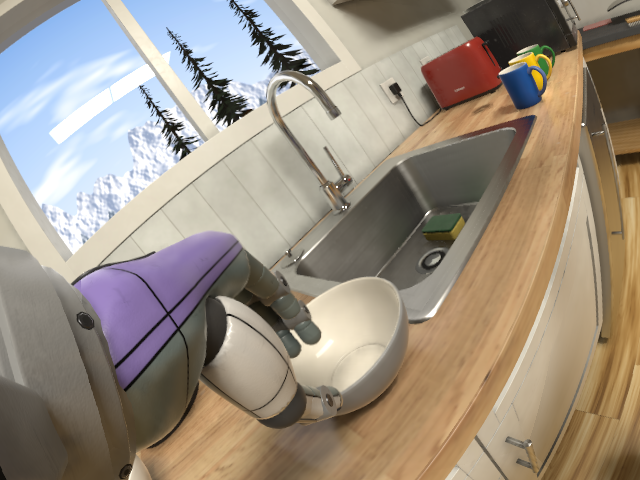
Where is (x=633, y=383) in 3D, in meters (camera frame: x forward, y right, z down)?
(0.544, 1.036, 0.474)

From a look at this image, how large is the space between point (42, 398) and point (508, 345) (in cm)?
27.6

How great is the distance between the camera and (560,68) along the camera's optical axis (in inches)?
24.14

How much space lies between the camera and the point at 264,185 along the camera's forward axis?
76.7cm

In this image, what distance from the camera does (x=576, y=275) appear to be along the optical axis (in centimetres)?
47.2

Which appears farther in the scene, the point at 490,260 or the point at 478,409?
the point at 490,260

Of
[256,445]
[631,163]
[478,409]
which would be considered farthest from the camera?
[631,163]

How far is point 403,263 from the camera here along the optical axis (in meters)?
0.733

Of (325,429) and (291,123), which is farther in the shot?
(291,123)

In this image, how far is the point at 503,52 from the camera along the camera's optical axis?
2.897 ft

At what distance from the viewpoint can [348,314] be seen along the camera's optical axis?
12.86 inches

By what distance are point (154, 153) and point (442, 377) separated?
7.917ft

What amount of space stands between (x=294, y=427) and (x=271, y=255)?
1.737 ft

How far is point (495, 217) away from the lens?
1.146 ft

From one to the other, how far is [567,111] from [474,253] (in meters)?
0.405

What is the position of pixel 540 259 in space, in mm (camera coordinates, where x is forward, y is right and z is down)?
(247, 217, 19)

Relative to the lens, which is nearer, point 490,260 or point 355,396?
point 355,396

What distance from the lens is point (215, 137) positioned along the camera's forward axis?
0.701 metres

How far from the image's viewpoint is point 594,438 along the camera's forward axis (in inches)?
20.86

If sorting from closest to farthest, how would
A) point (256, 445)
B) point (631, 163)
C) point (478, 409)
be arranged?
point (478, 409) → point (256, 445) → point (631, 163)

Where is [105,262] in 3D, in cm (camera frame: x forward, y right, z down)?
(57.2, -48.3, 5.1)

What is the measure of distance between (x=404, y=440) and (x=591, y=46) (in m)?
1.830

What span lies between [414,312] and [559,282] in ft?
0.962
